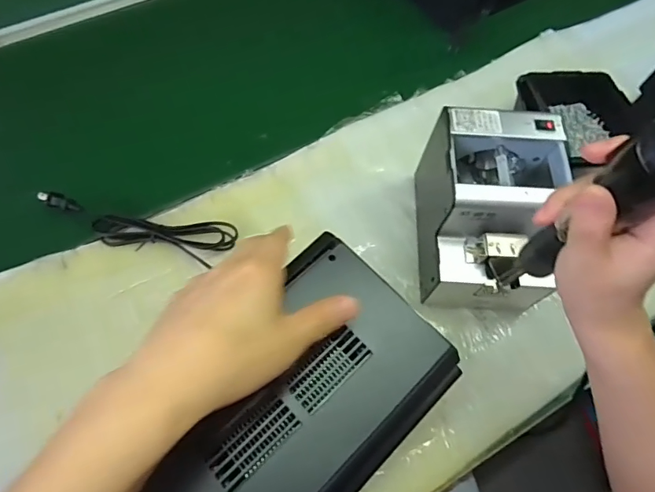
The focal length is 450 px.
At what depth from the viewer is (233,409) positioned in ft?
0.921

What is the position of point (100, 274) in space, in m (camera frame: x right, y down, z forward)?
(-0.268, 0.034, 0.524)

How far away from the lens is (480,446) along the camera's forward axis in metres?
0.472

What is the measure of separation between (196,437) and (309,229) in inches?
13.48

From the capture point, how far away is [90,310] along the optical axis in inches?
20.25

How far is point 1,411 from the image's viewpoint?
1.524 feet

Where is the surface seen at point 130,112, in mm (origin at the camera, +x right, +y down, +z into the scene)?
(-323, -218, 728)

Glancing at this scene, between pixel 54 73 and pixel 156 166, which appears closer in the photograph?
pixel 54 73

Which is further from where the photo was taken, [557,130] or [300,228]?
[300,228]

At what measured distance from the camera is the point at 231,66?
79.7cm

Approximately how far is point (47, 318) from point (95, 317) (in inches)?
1.98

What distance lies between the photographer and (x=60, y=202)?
541 millimetres

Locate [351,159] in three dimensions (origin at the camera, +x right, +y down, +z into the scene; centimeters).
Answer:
(3.2, -11.9, 61.9)

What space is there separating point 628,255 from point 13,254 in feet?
2.138

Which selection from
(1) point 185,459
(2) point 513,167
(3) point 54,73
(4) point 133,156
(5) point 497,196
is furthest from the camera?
(4) point 133,156

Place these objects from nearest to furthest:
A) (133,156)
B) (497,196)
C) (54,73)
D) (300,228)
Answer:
(497,196), (300,228), (54,73), (133,156)

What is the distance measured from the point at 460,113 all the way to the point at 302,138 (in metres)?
0.434

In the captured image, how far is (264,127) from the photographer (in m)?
0.842

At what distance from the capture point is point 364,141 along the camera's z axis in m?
0.627

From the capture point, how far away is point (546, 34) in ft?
2.465

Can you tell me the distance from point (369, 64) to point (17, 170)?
582 millimetres

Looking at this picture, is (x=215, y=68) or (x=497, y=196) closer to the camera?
(x=497, y=196)

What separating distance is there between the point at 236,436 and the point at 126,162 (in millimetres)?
579
